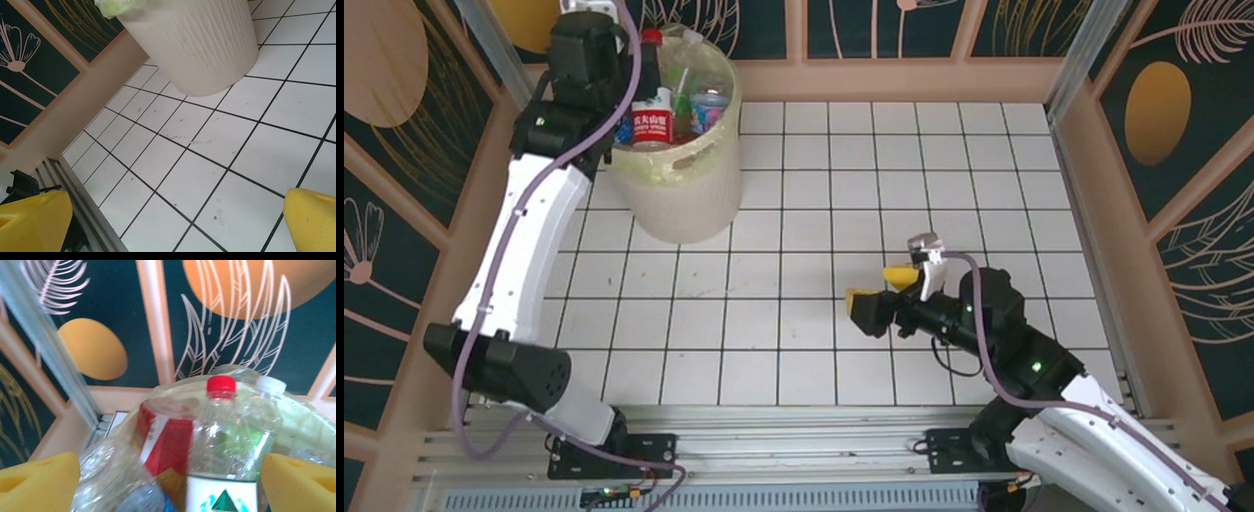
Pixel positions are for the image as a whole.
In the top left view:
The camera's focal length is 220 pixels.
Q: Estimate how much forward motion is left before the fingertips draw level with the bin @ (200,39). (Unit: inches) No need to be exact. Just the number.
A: 13
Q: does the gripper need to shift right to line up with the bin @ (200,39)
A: Yep.
